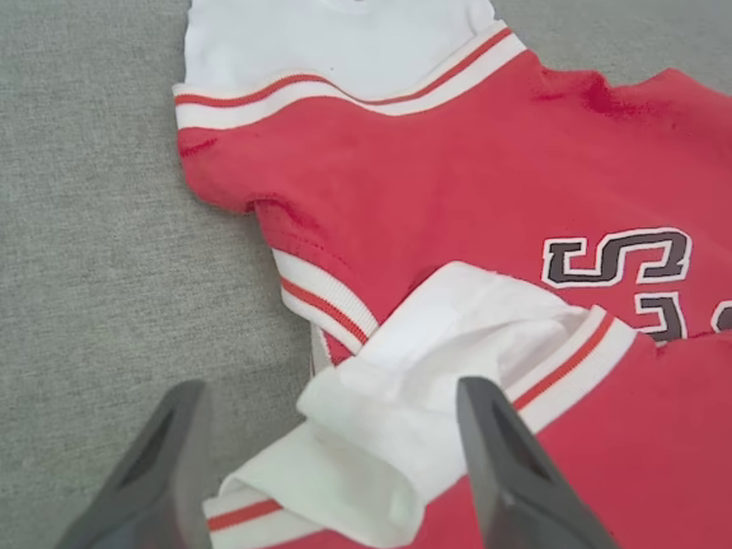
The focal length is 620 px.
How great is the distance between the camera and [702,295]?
0.259 m

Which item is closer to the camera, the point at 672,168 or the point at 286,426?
the point at 286,426

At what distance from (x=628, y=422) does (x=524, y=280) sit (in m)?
0.064

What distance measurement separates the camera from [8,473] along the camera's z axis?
0.548 ft

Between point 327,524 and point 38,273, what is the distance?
0.123 m

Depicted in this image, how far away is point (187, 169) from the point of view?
8.82 inches

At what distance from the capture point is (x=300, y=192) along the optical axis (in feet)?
0.657

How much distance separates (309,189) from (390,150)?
0.052 metres

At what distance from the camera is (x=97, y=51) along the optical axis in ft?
0.857

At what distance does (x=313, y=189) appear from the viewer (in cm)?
20.4

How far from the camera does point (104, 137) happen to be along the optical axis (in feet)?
0.768

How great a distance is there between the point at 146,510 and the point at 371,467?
0.089 m

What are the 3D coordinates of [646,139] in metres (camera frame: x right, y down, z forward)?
(0.129, -0.062, 0.297)

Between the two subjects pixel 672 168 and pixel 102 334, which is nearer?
pixel 102 334

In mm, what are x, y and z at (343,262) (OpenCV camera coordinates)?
(-7, -4, 196)

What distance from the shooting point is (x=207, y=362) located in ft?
0.643

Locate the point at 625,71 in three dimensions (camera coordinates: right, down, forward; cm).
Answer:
(13.5, -10.4, 33.7)

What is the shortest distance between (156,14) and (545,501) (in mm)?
278

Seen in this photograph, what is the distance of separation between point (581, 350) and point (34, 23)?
0.830 ft

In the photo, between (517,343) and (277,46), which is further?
(277,46)

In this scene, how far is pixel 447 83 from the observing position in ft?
0.919
